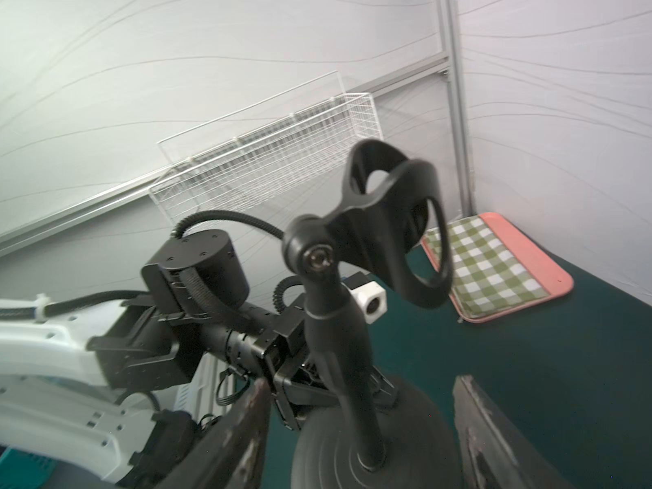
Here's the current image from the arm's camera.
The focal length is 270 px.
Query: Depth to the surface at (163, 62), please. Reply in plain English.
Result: Close to 498 mm.
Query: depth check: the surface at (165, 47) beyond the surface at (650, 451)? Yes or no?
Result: yes
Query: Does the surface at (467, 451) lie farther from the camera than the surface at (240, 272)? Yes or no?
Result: no
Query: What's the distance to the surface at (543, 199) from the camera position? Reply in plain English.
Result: It's about 522 mm away.
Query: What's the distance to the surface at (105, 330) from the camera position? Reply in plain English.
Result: Roughly 283 mm from the viewpoint.
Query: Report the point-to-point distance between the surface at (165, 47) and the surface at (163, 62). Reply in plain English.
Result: About 23 mm.
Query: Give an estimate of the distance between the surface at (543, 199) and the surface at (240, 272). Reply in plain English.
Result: 599 mm or so.
